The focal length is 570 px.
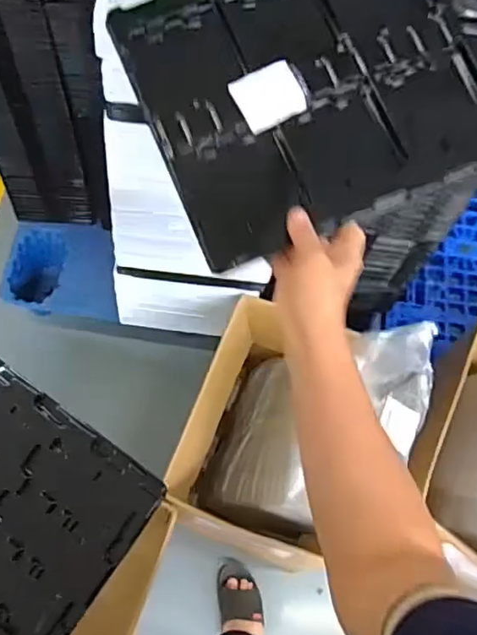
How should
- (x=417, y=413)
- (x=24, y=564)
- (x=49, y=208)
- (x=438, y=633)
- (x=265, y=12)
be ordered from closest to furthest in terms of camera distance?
(x=438, y=633) → (x=24, y=564) → (x=265, y=12) → (x=417, y=413) → (x=49, y=208)

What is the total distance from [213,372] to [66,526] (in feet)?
2.20

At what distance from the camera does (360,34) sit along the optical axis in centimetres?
60.9

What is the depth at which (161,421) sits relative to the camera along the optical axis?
5.435ft

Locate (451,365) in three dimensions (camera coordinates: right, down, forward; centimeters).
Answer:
(50.3, 12.5, 147.0)

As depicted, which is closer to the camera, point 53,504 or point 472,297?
point 53,504

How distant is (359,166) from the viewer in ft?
1.88

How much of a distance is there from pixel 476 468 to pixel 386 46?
912 millimetres

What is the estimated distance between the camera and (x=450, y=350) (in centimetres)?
148.1

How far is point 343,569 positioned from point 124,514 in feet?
0.65

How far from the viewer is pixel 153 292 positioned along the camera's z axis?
1.41 m

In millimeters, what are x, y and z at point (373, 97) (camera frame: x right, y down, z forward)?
(123, -207, 595)

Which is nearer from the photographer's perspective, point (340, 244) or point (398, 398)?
point (340, 244)

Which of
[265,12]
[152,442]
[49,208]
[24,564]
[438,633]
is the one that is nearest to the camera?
[438,633]

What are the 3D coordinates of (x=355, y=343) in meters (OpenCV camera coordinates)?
(0.219, 0.056, 1.155)

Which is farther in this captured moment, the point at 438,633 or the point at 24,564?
the point at 24,564

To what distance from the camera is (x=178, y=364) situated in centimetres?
165.9

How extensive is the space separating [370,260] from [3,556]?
101.6 cm

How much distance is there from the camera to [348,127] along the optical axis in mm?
591

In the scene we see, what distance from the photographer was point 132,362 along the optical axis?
1.66 meters

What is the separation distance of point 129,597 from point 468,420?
0.80m

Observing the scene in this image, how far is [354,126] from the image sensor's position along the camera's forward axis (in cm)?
58.9
